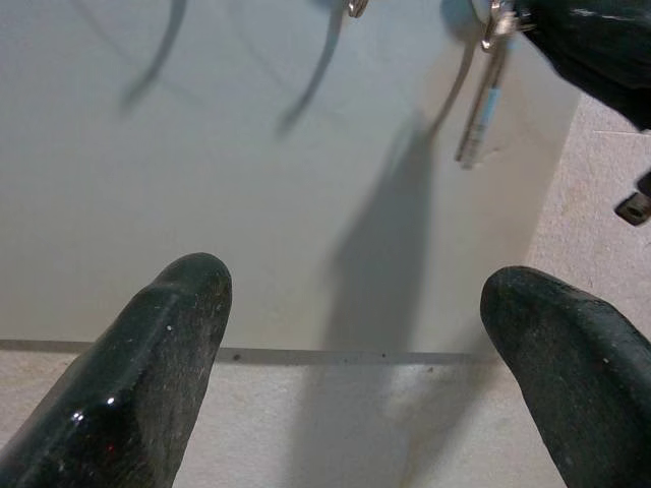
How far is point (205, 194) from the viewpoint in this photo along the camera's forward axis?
185 millimetres

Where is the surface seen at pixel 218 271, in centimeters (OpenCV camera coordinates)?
(-2.5, 0.6, 9.2)

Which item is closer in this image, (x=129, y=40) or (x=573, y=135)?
(x=129, y=40)

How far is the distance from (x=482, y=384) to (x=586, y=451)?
21.8 centimetres

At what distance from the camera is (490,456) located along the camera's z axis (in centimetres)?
29.7

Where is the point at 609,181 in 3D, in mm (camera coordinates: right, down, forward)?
(156, -35, 231)

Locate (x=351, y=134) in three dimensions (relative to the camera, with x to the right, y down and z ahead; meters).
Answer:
(0.009, -0.050, 0.189)

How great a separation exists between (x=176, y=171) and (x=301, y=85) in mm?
66

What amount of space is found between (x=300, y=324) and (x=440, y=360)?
9.4 centimetres

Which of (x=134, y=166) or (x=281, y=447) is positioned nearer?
(x=134, y=166)

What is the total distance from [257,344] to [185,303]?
0.15 m

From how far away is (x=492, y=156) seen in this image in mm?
206

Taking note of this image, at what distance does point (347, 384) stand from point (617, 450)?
196 millimetres

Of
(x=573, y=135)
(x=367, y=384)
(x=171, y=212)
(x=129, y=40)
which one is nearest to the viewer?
(x=129, y=40)

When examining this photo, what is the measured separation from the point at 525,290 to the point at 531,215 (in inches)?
6.22

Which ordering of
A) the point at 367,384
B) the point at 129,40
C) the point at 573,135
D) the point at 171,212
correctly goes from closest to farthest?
the point at 129,40, the point at 171,212, the point at 573,135, the point at 367,384

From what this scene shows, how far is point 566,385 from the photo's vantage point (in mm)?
71

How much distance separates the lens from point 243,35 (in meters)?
0.17

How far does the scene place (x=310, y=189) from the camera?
0.19m

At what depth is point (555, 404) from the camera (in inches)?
2.93

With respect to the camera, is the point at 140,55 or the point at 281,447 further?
the point at 281,447

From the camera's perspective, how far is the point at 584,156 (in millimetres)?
221

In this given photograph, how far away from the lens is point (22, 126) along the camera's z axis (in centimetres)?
16.3
